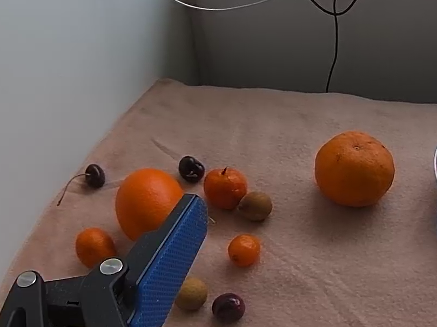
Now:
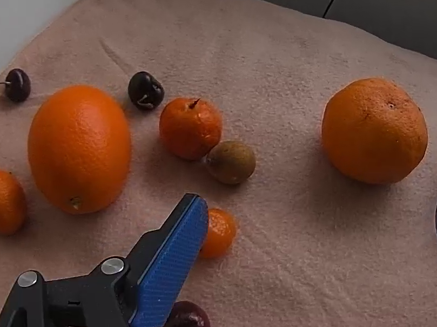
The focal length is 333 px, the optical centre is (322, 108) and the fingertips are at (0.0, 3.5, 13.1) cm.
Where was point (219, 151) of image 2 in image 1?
[245, 199]
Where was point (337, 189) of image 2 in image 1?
[334, 214]
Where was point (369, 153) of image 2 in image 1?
[344, 184]
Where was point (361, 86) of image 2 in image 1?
[336, 139]
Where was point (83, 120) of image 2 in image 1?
[153, 187]
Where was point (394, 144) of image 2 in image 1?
[361, 174]
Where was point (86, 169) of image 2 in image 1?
[159, 215]
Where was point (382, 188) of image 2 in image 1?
[368, 208]
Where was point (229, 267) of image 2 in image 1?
[258, 271]
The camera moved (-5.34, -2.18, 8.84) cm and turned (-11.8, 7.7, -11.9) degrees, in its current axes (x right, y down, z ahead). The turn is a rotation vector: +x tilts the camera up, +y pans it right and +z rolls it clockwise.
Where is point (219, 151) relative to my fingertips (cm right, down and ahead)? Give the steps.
Same point in image 1: (245, 199)
Lens distortion: too large to triangulate
Depth ~ 18.8 cm
Right of the camera ~ -6.1 cm
Down from the camera ~ 2.5 cm
Offset = (right, down, depth) - fingertips = (-6.1, 2.5, 18.8) - (0.0, 3.5, 13.1) = (-6.1, -1.0, 5.7) cm
If I closed now, would that point be between the fingertips? no
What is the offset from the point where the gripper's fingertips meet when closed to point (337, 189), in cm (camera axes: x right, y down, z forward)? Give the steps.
Same point in image 1: (334, 214)
Lens distortion: small
Without the rotation = (334, 214) rotated by (11.8, -7.7, 11.9) degrees = (275, 139)
Disparity in x = 275 - 337 = -62 px
Pixels from centre = 275 - 322 = -47 px
Depth = (focal length * move right - pixels from centre * move ahead) / disparity = (333 * (-5.34) - (-47) * 8.84) / (-62) = (-1778.22 - (-415.48)) / (-62) = -1362.74 / (-62) = 22.0 cm
Right of the camera ~ 1.0 cm
Down from the camera ~ 5.5 cm
Offset = (right, down, depth) - fingertips = (1.0, 5.5, 22.0) - (0.0, 3.5, 13.1) = (1.0, 2.0, 8.9) cm
If I closed now, would that point be between the fingertips? no
